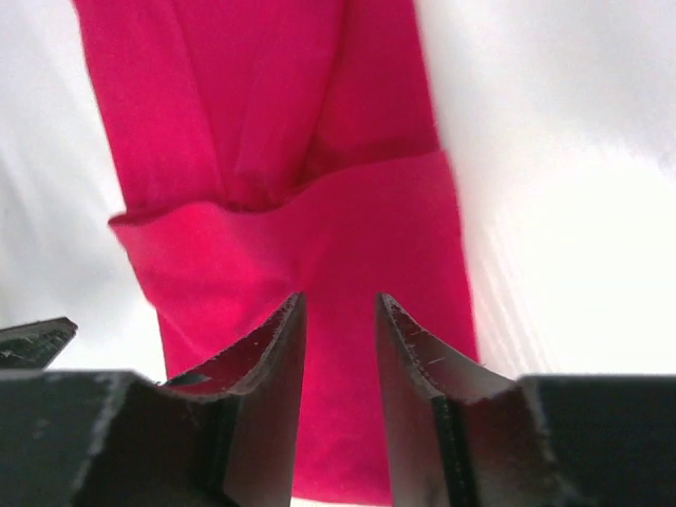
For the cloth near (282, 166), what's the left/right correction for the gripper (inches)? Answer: left: 1.2 in
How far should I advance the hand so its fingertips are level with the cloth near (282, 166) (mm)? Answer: 105 mm
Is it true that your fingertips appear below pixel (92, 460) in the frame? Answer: no
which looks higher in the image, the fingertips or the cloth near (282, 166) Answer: the cloth near (282, 166)
